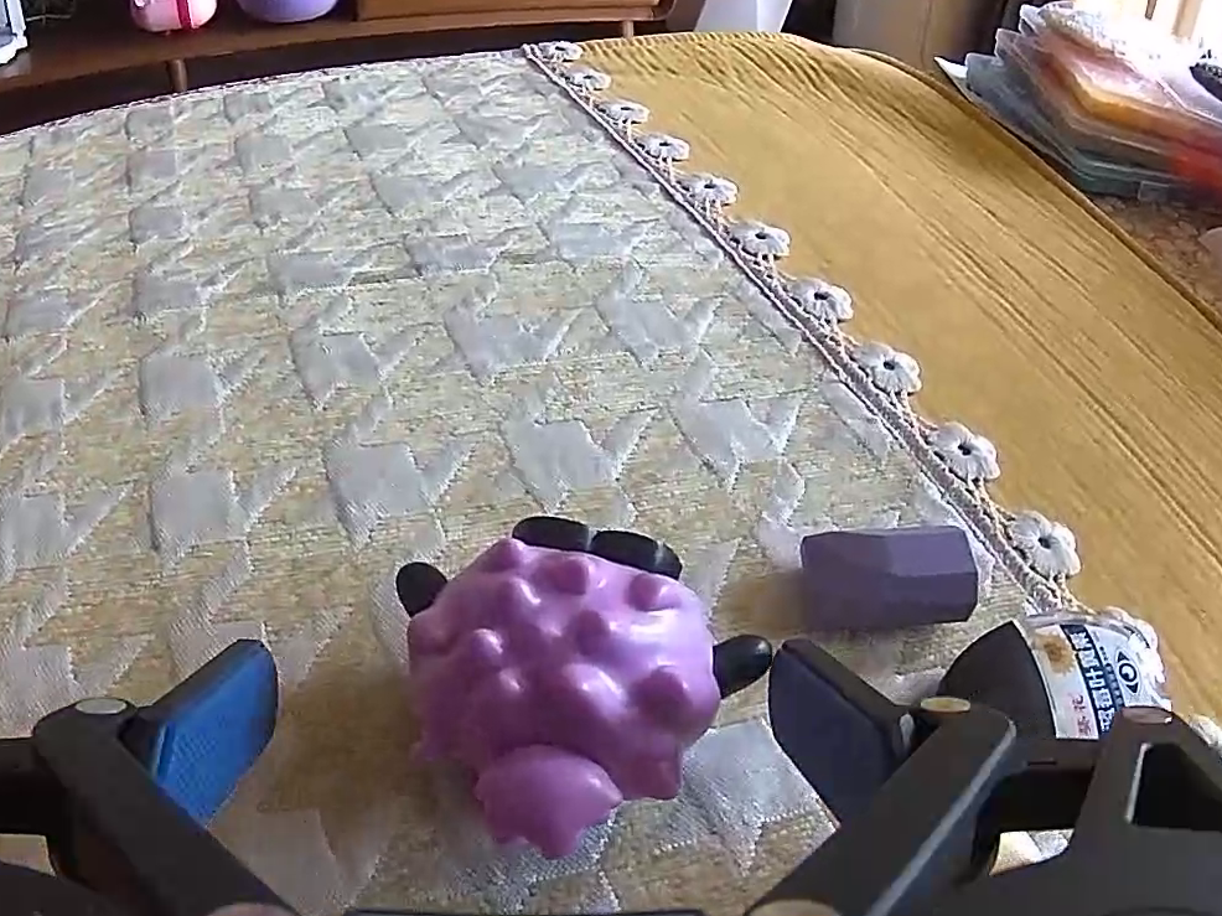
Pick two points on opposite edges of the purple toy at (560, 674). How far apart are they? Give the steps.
Actual size ≈ 4.8 cm
Edge pixels: (457, 575), (678, 787)
Size in pixels = sqrt((678 - 457)^2 + (787 - 575)^2) = 306 px
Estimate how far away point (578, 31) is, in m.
1.466
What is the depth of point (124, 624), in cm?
18.3
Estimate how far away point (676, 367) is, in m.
0.249
